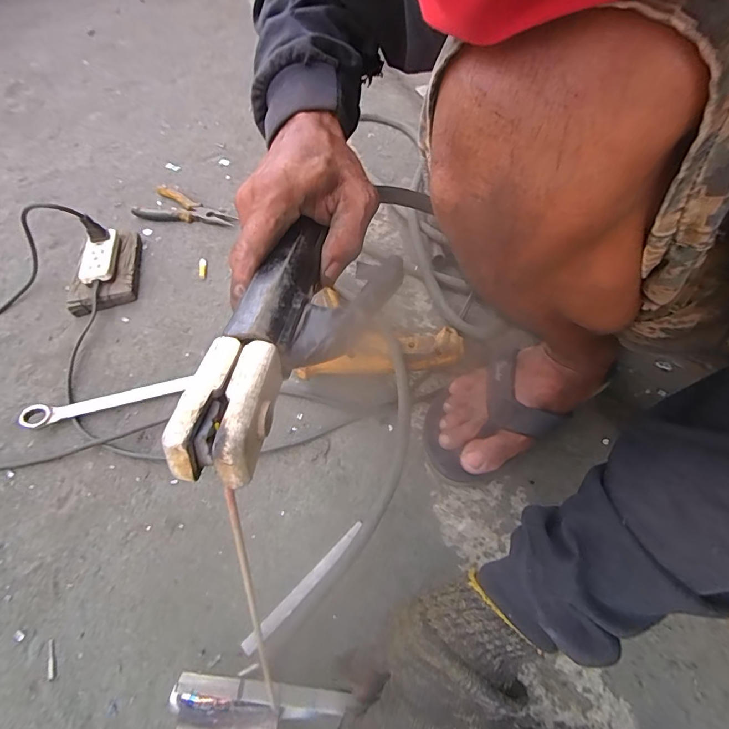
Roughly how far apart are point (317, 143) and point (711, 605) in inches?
13.35

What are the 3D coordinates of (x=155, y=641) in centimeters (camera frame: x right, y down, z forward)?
(-18.4, 24.5, 38.7)

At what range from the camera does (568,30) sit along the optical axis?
0.13 meters

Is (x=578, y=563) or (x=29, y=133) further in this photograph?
(x=29, y=133)

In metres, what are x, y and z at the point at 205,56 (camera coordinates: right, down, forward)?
(-0.421, -0.816, 1.164)

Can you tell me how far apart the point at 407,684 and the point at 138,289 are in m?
0.60

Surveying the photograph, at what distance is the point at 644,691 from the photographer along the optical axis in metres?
0.34

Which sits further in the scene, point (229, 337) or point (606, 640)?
point (606, 640)

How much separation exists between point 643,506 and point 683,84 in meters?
0.20

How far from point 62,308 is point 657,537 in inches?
29.52

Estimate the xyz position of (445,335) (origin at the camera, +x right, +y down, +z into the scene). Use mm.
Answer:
(93, -33, 505)

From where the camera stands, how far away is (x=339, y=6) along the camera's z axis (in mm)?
312

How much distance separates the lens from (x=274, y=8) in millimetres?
324

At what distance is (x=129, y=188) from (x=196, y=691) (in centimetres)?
82.8

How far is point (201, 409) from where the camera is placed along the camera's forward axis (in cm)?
17.1

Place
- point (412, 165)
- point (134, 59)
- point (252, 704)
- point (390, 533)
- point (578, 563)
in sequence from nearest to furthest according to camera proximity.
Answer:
point (578, 563)
point (252, 704)
point (390, 533)
point (412, 165)
point (134, 59)

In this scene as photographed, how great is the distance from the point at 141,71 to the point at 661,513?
1478 millimetres

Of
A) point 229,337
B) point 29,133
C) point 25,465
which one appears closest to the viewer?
point 229,337

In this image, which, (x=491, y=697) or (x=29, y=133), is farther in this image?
(x=29, y=133)

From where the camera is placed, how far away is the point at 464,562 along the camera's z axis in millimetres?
405

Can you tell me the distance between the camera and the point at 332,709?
313mm

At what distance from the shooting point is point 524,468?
458 mm

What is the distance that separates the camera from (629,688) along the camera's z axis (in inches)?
13.60
